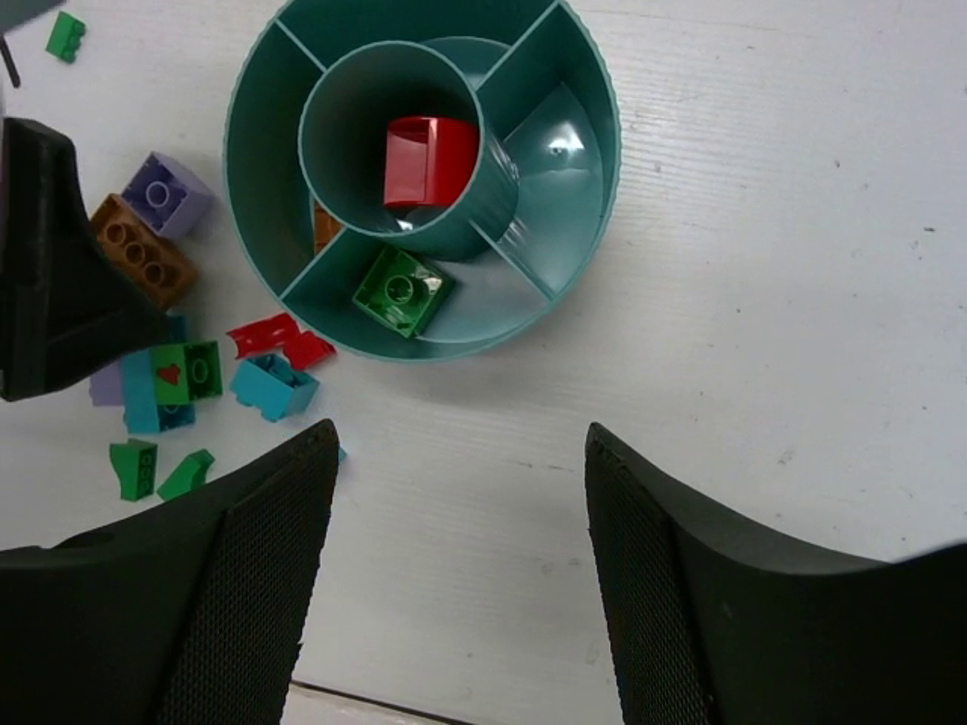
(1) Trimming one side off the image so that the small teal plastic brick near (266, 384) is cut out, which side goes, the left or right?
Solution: left
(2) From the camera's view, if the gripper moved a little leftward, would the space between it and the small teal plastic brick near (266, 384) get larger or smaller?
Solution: smaller
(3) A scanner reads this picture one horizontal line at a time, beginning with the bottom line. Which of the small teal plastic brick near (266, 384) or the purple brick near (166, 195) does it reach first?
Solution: the small teal plastic brick
